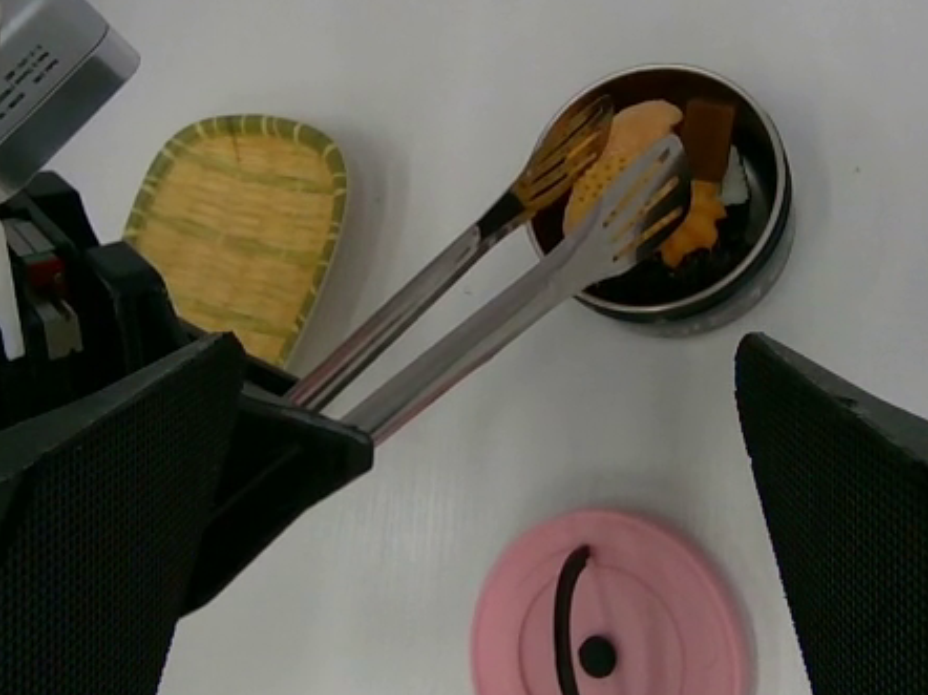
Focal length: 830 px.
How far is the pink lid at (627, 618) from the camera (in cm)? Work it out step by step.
Physical span ~ 12.0 cm
Endpoints: (475, 618), (740, 618)
Span in the image = 740 - 475 = 265 px
Distance from the camera = focal length * physical span / span in the image = 830 * 12.0 / 265 = 37.6 cm
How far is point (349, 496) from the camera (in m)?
0.445
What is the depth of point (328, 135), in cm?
48.8
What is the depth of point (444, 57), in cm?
51.3
